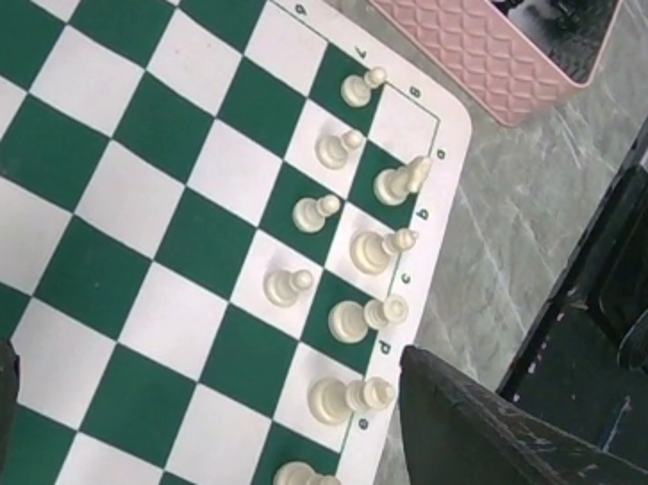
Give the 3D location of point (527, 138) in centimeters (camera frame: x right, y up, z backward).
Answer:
(11.4, 5.9, -45.7)

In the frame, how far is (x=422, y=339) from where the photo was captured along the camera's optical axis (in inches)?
14.82

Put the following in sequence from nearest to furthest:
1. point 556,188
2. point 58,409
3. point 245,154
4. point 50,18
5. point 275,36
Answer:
point 58,409
point 50,18
point 245,154
point 275,36
point 556,188

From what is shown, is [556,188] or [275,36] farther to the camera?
[556,188]

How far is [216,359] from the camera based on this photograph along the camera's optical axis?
1.023ft

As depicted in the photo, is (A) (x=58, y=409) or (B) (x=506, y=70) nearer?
(A) (x=58, y=409)

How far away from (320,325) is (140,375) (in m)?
0.088

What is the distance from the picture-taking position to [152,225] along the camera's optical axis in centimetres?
31.1

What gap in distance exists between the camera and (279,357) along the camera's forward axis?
0.328 m

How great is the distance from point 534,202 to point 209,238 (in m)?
0.205

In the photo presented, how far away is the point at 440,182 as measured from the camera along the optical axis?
1.337 ft

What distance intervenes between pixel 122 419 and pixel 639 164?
37.1 cm

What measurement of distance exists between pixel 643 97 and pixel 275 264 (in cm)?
31.8

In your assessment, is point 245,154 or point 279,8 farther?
point 279,8

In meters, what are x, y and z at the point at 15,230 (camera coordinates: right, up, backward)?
(-0.116, 0.004, -0.278)

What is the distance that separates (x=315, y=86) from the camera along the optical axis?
1.237 feet

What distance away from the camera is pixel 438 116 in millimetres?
418

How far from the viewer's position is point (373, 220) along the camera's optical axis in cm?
37.7

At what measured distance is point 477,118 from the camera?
0.437 m

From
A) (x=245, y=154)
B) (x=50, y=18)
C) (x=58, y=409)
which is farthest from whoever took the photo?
(x=245, y=154)

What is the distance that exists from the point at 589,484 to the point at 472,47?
13.87 inches

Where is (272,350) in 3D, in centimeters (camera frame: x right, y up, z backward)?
(-2.3, -4.6, -32.7)

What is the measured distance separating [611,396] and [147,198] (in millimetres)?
280
